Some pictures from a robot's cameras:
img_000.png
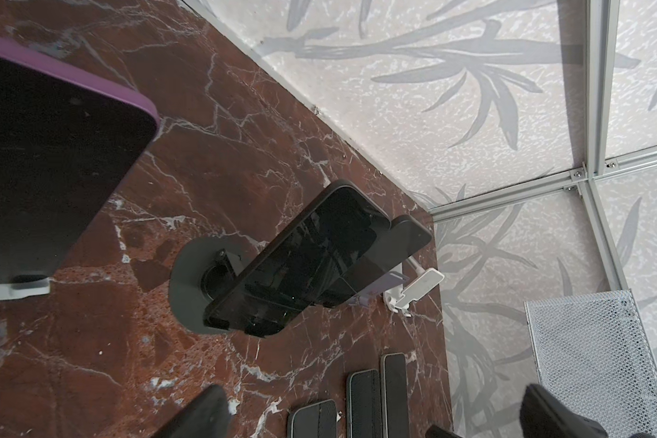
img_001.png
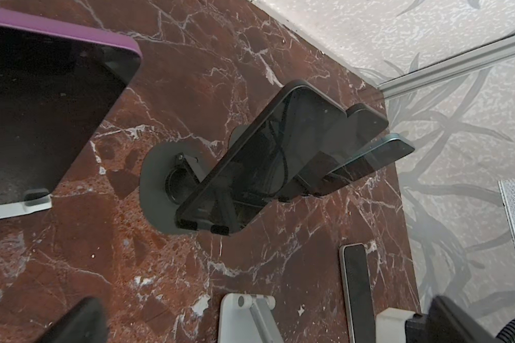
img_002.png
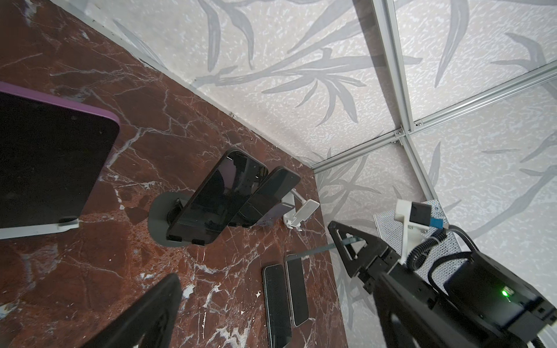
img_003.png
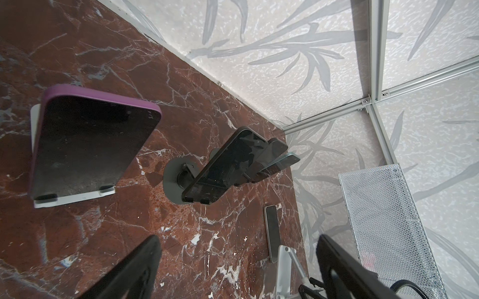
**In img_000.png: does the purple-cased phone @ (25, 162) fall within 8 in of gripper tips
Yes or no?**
Yes

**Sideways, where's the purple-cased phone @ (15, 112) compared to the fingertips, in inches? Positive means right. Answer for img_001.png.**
-4.3

